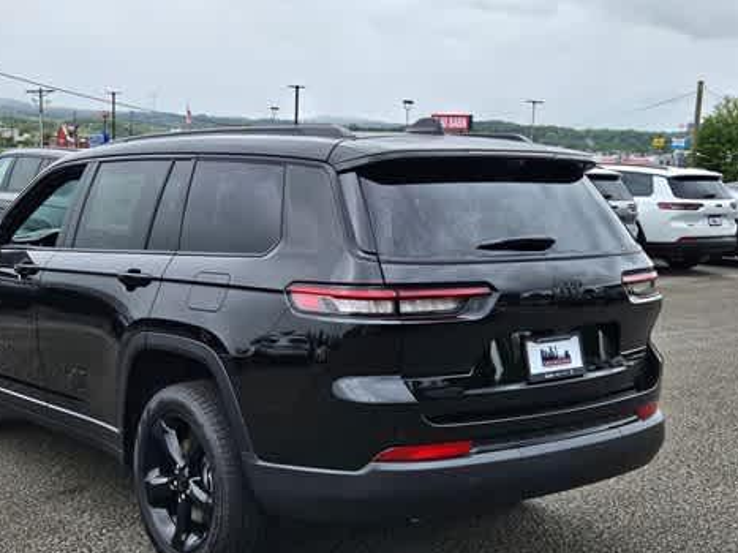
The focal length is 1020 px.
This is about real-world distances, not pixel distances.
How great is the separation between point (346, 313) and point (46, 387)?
2.14 m

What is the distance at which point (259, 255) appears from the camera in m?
3.72

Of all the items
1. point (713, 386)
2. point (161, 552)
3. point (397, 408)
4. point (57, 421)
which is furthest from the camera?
point (713, 386)

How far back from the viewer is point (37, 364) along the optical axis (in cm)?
490

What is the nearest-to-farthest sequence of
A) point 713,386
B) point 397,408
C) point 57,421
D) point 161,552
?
point 397,408, point 161,552, point 57,421, point 713,386

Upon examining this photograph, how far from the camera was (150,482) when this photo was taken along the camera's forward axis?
407cm

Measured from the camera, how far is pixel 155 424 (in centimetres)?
404

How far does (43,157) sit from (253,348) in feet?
38.4

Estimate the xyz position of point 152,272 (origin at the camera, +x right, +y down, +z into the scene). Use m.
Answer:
(-0.88, -0.02, 4.13)

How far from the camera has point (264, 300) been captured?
359 centimetres

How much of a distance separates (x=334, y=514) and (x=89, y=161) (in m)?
2.36

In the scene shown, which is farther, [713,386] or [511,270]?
[713,386]

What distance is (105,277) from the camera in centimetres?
439

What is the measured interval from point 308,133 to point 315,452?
1325 millimetres

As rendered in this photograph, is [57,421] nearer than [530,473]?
No

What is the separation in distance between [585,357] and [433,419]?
2.44 feet

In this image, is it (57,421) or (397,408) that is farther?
(57,421)

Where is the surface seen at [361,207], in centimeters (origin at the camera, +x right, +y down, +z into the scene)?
(-3, -24, 356)

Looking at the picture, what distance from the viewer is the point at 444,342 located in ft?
11.2

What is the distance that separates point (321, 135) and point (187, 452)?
4.45 ft

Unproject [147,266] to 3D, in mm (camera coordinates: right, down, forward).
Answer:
(-913, -42, 4182)

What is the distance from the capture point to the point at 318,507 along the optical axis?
348 centimetres

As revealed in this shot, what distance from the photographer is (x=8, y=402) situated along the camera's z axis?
5.20m
